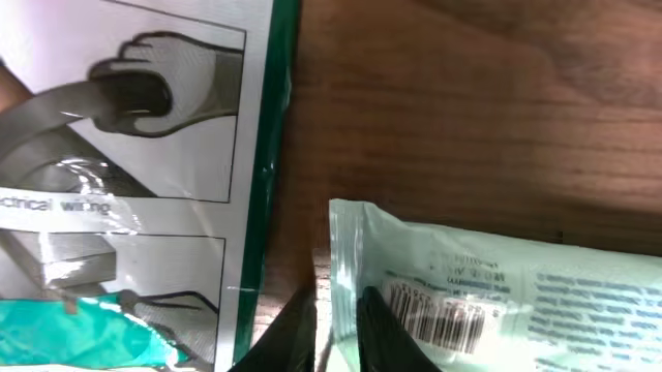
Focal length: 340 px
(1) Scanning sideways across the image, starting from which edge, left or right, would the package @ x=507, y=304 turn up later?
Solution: left
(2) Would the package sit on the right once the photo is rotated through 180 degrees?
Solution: no
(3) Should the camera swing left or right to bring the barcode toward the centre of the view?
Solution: right
